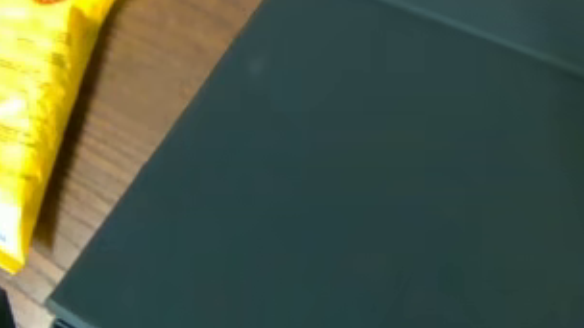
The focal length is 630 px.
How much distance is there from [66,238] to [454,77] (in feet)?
0.647

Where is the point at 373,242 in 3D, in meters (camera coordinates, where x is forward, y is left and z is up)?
(0.223, -0.029, -0.027)

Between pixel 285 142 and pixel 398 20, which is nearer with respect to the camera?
pixel 285 142

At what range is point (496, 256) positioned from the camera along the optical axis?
0.726 ft

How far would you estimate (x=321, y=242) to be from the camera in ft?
0.732

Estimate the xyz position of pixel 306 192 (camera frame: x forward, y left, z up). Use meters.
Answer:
(0.233, -0.005, -0.010)

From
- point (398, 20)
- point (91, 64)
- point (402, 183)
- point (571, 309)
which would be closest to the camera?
point (571, 309)

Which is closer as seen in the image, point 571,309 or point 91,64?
point 571,309

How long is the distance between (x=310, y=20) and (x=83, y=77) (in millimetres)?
121

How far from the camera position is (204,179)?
236 millimetres

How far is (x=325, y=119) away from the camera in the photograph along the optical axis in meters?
0.248

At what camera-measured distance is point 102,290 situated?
0.708 feet

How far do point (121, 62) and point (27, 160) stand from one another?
2.52 inches

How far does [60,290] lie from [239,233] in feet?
0.208

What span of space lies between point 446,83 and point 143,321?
14.8 cm

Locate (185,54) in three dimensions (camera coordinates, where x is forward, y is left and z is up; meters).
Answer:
(0.300, 0.052, 0.053)

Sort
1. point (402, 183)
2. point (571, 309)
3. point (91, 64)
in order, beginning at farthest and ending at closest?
point (91, 64) > point (402, 183) > point (571, 309)

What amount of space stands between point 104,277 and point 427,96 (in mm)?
140

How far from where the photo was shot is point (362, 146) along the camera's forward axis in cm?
24.2

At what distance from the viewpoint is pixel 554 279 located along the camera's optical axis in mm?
218

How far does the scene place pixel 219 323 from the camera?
0.688ft

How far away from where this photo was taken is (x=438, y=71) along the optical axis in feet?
0.844

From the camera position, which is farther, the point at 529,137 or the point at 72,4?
the point at 72,4
